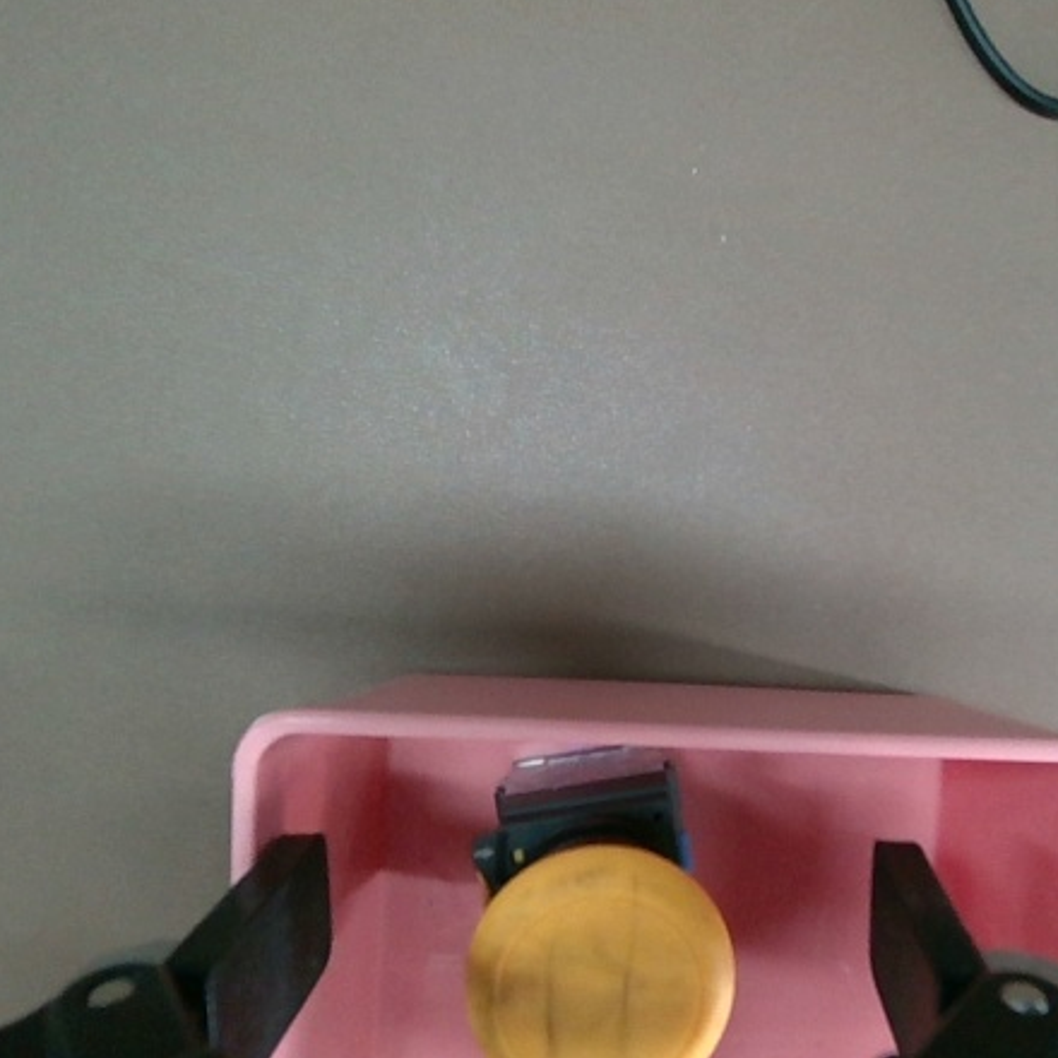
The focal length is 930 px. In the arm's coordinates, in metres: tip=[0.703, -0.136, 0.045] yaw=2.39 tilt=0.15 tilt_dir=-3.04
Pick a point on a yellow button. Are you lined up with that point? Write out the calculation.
Yellow button: pixel (597, 975)
Where the gripper would land: (608, 864)
Gap right in the image ≈ -0.003 m
Gap up in the image ≈ -0.003 m
Image right, in the arm's axes = (cos(yaw), sin(yaw)) = (cos(2.39), sin(2.39)) = (-0.731, 0.683)
Image up, in the arm's axes = (-sin(yaw), cos(yaw)) = (-0.683, -0.731)
Move = gap right * image right + gap up * image up = -0.003 * (-0.731, 0.683) + (-0.003) * (-0.683, -0.731) = (0.004, 0.000) m
Target = tip + move = (0.703, -0.136) + (0.004, 0.000) = (0.707, -0.136) m
Length of the move = sqrt(0.004^2 + 0.000^2) = 0.004 m
Lined up (within 0.02 m)? 0.004 < 0.02, so yes
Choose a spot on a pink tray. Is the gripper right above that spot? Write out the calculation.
Pink tray: pixel (1047, 850)
Where the gripper would land: (608, 864)
Gap right in the image ≈ 0.084 m
Gap up in the image ≈ -0.004 m
Image right, in the arm's axes = (cos(yaw), sin(yaw)) = (cos(2.39), sin(2.39)) = (-0.731, 0.683)
Image up, in the arm's axes = (-sin(yaw), cos(yaw)) = (-0.683, -0.731)
Move = gap right * image right + gap up * image up = 0.084 * (-0.731, 0.683) + (-0.004) * (-0.683, -0.731) = (-0.059, 0.060) m
Target = tip + move = (0.703, -0.136) + (-0.059, 0.060) = (0.644, -0.076) m
Length of the move = sqrt((-0.059)^2 + 0.060^2) = 0.084 m
Lined up (within 0.02 m)? 0.084 >= 0.02, so no
